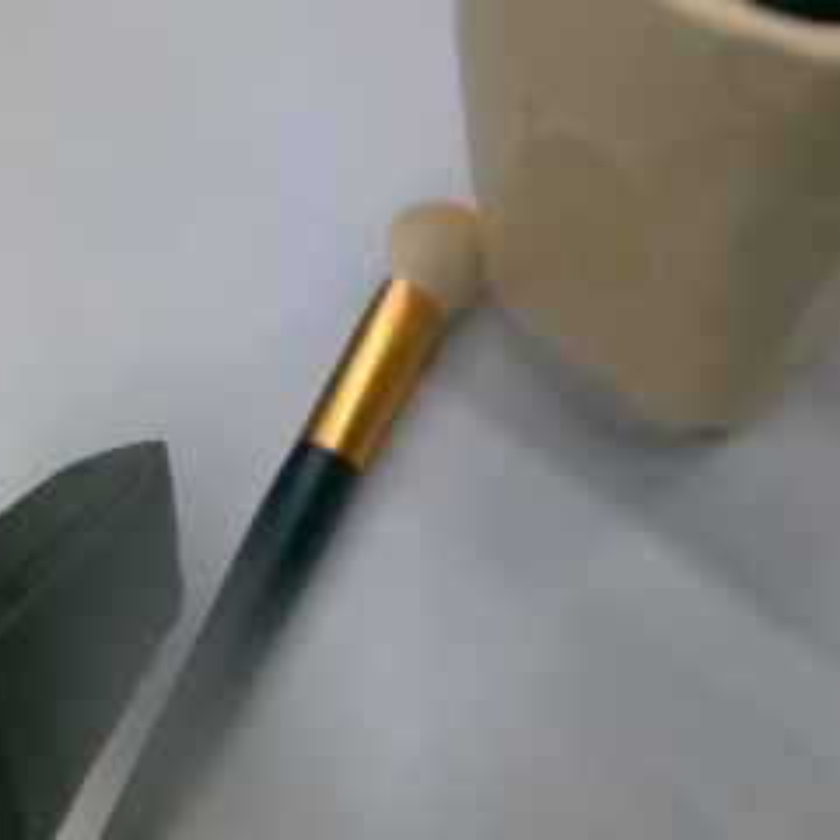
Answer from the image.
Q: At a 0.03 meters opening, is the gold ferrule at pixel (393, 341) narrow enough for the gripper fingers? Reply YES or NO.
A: YES.
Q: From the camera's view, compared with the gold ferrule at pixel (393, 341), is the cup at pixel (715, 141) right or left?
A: Right.
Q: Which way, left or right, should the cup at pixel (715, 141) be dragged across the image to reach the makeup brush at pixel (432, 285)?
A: Left.
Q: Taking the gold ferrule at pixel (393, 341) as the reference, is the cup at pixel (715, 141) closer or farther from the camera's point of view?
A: Closer.
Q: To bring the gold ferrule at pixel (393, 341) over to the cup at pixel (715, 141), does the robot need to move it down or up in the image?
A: Up.
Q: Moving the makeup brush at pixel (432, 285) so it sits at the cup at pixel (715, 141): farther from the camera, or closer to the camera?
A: Closer.
